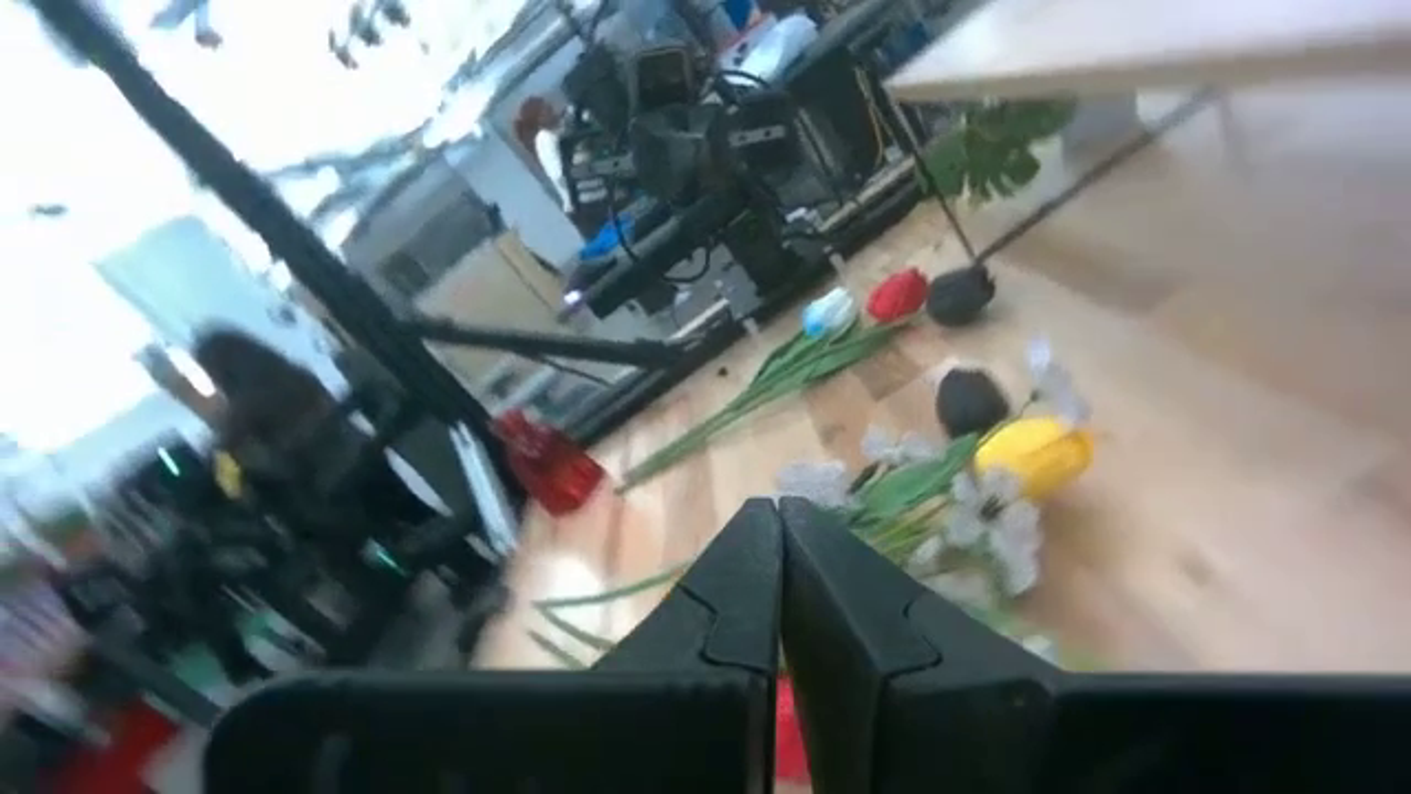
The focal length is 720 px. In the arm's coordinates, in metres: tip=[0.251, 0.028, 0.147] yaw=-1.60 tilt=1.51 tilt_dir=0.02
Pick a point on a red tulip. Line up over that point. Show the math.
Red tulip: at (898, 296)
Where the gripper would land: below the image
Offset right in the image ≈ 0.045 m
Offset up in the image ≈ 0.408 m
Image right, in the arm's axes = (cos(yaw), sin(yaw)) = (cos(-1.60), sin(-1.60)) = (-0.029, -1.000)
Image up, in the arm's axes = (-sin(yaw), cos(yaw)) = (1.000, -0.029)
Move = offset right × image right + offset up × image up = 0.045 × (-0.029, -1.000) + 0.408 × (1.000, -0.029) = (0.407, -0.057) m
New position = tip + move = (0.251, 0.028) + (0.407, -0.057) = (0.658, -0.029) m
Distance to move = √(0.407² + (-0.057)²) = 0.411 m
Lined up to begin with (within 0.02 m)? 0.411 ≥ 0.02, so no
